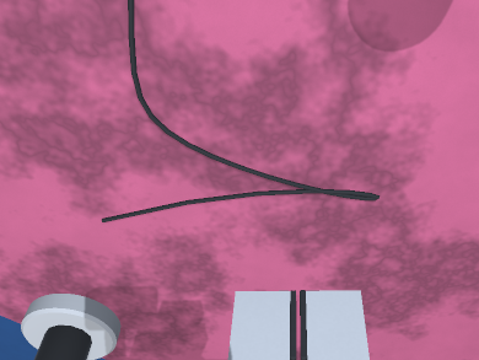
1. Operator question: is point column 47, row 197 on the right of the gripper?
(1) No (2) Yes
1
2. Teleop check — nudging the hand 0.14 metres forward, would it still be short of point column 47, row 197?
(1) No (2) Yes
2
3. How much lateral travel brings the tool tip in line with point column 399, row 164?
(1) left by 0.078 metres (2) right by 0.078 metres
2
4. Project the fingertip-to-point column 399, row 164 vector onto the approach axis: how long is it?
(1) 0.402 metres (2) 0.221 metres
2
